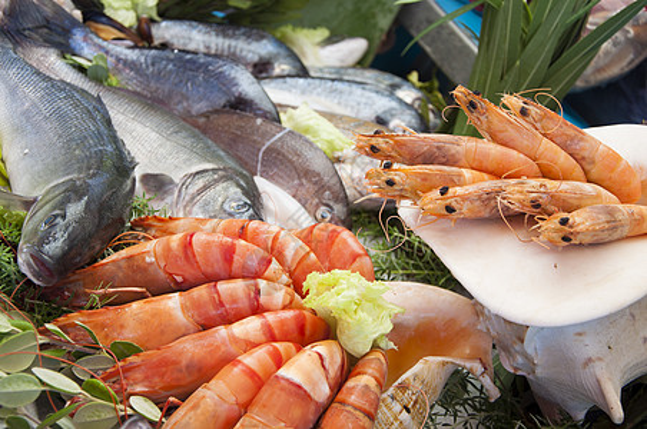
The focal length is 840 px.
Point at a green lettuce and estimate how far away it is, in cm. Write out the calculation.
Location: (352, 309)
Endpoints: (311, 273), (394, 346)
Apparent size = √((394 - 311)² + (346 - 273)²) = 111 px
Real size ≈ 5.6 cm
Distance = focal length × real size / apparent size = 840 × 5.6 / 111 = 42.4 cm
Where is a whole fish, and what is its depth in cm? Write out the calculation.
Location: (165, 149)
Endpoints: (19, 43), (259, 218)
Apparent size = √((259 - 19)² + (218 - 43)²) = 297 px
Real size ≈ 21.2 cm
Distance = focal length × real size / apparent size = 840 × 21.2 / 297 = 60.0 cm
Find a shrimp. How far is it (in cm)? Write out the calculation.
Location: (179, 313)
Endpoints: (42, 331), (294, 293)
Apparent size = √((294 - 42)² + (331 - 293)²) = 255 px
Real size ≈ 13.0 cm
Distance = focal length × real size / apparent size = 840 × 13.0 / 255 = 42.8 cm
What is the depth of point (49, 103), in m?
0.544
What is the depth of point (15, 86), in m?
0.561
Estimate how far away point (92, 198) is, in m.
0.468
